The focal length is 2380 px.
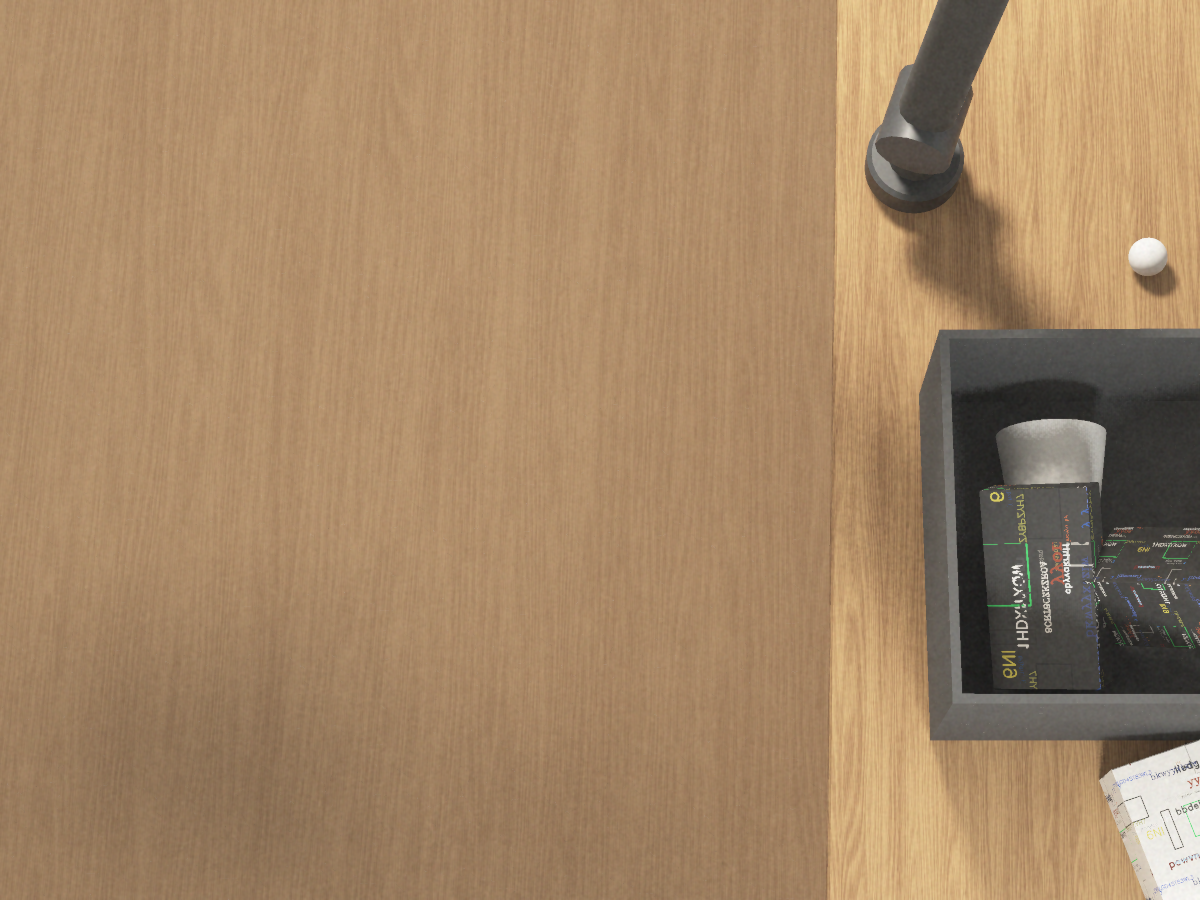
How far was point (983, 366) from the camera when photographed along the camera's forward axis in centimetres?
195.4

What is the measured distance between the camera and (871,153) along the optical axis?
2080 mm

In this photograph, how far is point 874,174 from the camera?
81.76 inches

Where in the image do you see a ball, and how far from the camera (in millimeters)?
(1148, 256), 2048 millimeters

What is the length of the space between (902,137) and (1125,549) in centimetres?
38.6

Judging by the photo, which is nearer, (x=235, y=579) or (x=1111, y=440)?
(x=1111, y=440)

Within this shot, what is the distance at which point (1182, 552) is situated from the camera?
185.0 centimetres

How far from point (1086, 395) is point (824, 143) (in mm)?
1038

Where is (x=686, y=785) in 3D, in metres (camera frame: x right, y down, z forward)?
(0.101, 0.392, 2.776)

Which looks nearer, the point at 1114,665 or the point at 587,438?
the point at 1114,665

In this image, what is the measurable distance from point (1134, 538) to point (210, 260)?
1454mm

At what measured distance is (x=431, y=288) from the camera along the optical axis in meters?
2.961

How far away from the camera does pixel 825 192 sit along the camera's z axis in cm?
298.0

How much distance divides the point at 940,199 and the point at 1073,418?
22.4 centimetres

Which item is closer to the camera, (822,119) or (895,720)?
(895,720)

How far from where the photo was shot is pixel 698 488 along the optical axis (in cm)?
287.7

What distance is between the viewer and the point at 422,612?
2.845 metres

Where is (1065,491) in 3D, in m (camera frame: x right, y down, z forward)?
(0.369, 0.033, 1.884)
